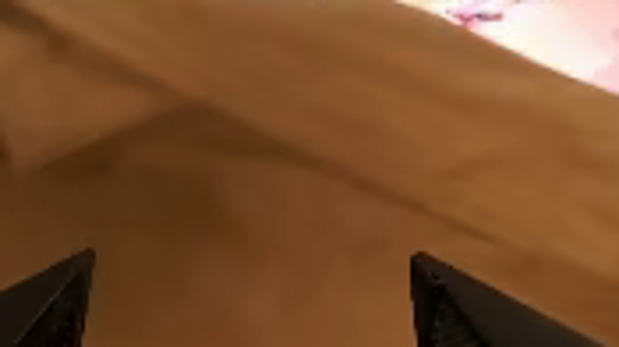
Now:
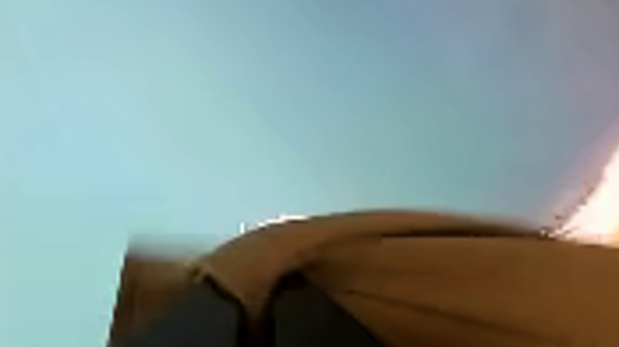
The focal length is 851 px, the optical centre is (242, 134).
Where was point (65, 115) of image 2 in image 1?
out of view
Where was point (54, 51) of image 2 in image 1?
out of view
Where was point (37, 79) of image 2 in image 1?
out of view
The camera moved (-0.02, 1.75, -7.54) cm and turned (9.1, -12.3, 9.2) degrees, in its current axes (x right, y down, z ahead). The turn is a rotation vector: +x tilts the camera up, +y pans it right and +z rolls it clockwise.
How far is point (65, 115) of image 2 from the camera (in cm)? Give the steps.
Match in image 1: out of view, so can't triangulate
Estimated depth ≈ 36.1 cm
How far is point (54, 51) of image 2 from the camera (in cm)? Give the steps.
Match in image 1: out of view, so can't triangulate
Estimated depth ≈ 36.4 cm
